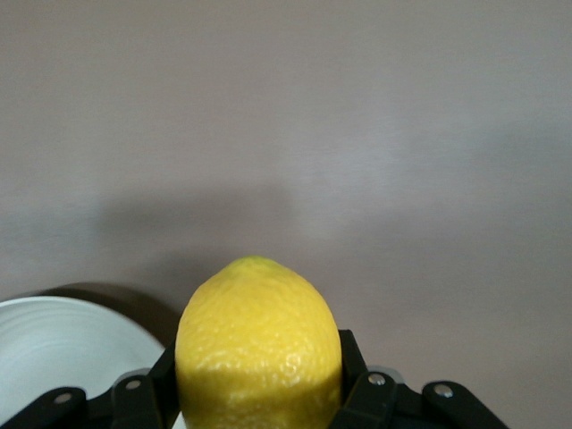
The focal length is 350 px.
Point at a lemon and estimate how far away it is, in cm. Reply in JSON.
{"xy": [259, 352], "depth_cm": 11.2}
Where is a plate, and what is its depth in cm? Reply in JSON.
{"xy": [60, 341], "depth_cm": 25.0}
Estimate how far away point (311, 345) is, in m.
0.12
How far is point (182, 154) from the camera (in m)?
0.25
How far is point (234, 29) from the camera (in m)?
0.24
